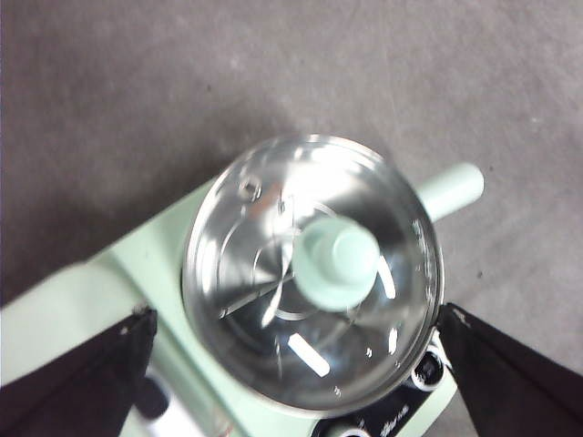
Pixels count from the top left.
Q: Does the green lid knob measure less than 10 centimetres from side to side? (Y/N)
A: Y
Q: What's the z-distance of the green lid knob from the camera (centimetres)?
A: Somewhere near 19.9 centimetres.
